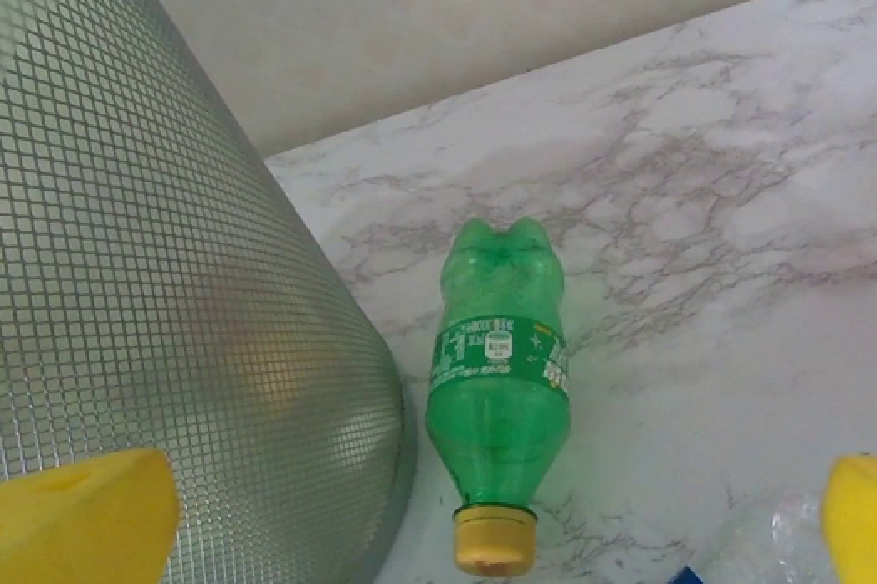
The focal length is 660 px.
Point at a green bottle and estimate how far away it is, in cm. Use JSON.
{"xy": [499, 405], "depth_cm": 25.8}
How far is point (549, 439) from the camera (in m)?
0.264
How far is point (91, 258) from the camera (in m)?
0.167
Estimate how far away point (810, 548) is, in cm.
19.4
